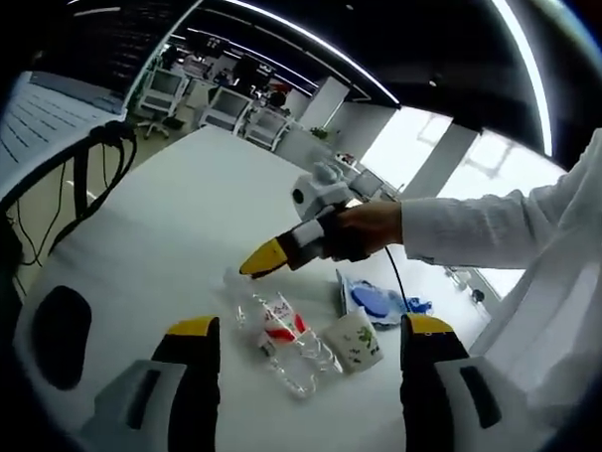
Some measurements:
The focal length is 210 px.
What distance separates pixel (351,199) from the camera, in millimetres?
Around 285 mm.
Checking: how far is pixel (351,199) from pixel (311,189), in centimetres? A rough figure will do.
~6 cm
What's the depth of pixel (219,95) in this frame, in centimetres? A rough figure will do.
Depth: 194 cm.
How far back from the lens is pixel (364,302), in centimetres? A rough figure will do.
Maybe 38 cm.
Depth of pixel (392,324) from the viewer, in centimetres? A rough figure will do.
It's 36 cm away.
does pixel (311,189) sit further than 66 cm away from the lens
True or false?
false
